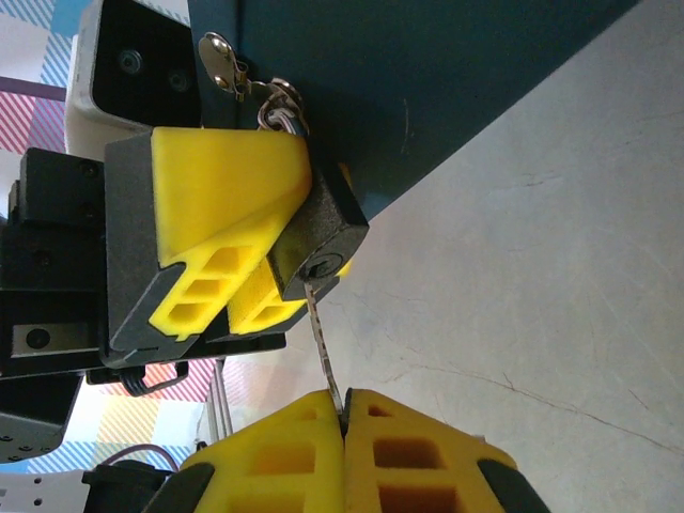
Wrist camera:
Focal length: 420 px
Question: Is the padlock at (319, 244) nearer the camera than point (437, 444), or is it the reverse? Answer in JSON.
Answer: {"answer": "point (437, 444)"}

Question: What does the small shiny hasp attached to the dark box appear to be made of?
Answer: Silver-coloured metal

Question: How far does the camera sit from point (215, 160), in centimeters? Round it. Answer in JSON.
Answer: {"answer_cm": 9}

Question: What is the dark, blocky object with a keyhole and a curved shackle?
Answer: It is a padlock.

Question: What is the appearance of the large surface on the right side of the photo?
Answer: It is a plain, pale grey surface marked with fine scratches or cracks.

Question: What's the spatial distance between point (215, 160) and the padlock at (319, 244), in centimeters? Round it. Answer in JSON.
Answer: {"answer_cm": 3}

